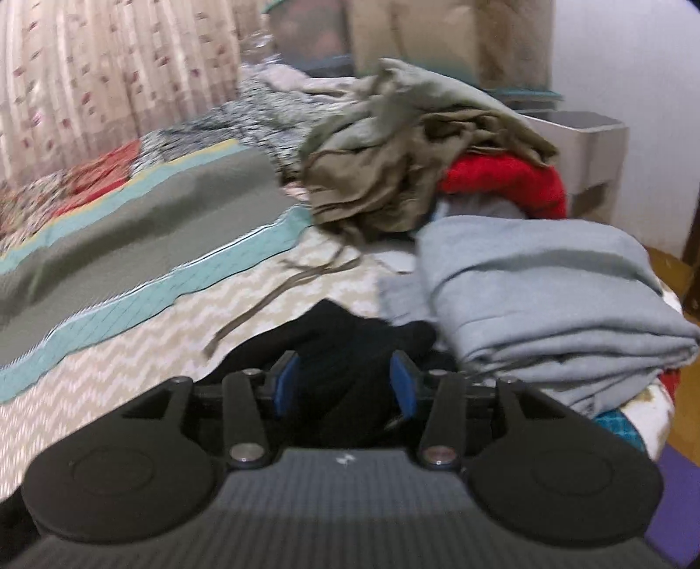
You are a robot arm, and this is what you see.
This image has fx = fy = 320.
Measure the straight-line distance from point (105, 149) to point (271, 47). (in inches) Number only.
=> 29.0
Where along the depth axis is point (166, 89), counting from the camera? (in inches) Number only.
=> 36.3
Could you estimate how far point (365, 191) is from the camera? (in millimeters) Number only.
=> 305
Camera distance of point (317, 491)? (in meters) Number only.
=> 0.045
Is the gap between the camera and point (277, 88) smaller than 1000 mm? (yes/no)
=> Yes.
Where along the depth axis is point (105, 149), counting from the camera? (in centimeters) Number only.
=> 89.0
